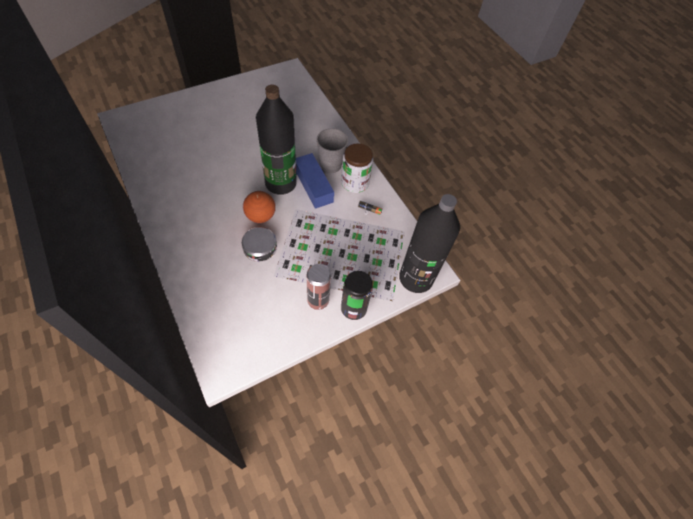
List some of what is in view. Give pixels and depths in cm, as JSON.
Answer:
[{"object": "can", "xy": [259, 244], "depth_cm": 110.0}, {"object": "jar", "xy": [356, 295], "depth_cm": 93.9}, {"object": "bottle", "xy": [276, 143], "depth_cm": 106.0}]

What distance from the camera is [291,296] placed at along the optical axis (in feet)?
3.522

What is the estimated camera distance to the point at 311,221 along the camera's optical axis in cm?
118.7

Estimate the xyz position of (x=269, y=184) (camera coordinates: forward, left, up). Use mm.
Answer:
(1201, 205, 200)

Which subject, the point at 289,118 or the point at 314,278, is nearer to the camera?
the point at 314,278

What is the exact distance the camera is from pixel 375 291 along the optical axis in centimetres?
109.3

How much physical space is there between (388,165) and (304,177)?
4.648ft

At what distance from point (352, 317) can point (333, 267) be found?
0.491 ft

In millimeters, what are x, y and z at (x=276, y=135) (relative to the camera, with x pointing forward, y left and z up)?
(1039, 161, 287)

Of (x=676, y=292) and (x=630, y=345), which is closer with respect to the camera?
(x=630, y=345)

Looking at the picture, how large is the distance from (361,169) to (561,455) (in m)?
1.468

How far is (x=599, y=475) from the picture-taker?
1.782 metres

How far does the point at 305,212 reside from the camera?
3.938 ft

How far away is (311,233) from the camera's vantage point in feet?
3.828

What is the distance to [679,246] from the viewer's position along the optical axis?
2.380 m

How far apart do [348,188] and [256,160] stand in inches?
11.05

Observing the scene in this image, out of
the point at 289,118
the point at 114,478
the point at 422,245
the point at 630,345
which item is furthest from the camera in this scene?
the point at 630,345

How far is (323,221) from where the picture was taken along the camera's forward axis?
1.189 meters
